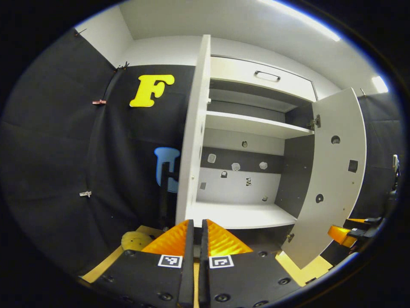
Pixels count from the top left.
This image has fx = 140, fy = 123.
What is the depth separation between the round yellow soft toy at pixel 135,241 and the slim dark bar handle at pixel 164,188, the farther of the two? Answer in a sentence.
The distance from the camera to the slim dark bar handle at pixel 164,188 exceeds that to the round yellow soft toy at pixel 135,241 by 12 inches.
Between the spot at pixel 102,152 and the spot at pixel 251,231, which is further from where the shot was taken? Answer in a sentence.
Out of the spot at pixel 251,231 and the spot at pixel 102,152, the one further from the camera is the spot at pixel 102,152.
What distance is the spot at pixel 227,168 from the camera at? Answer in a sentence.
The depth at the spot at pixel 227,168 is 29 inches.
